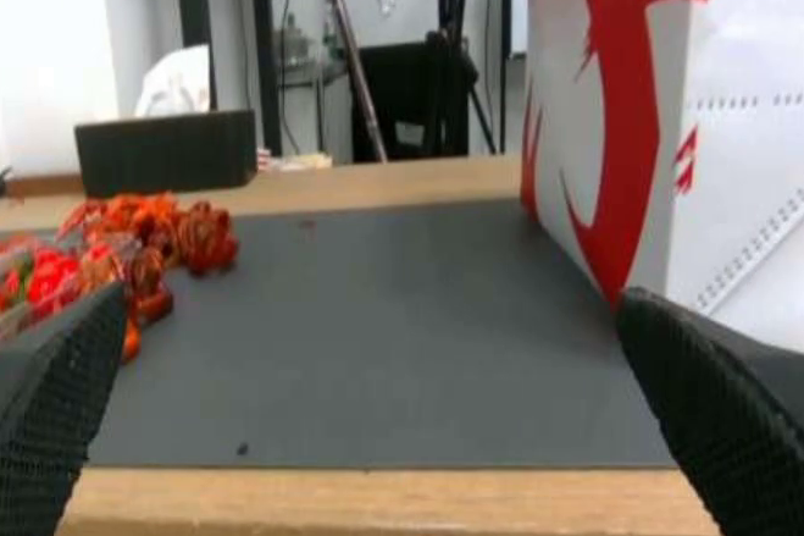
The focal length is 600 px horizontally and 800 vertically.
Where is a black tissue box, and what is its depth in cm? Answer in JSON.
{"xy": [193, 152], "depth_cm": 79.2}
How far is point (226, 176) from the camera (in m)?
0.80
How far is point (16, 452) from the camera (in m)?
0.08
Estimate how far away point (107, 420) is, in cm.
30.3
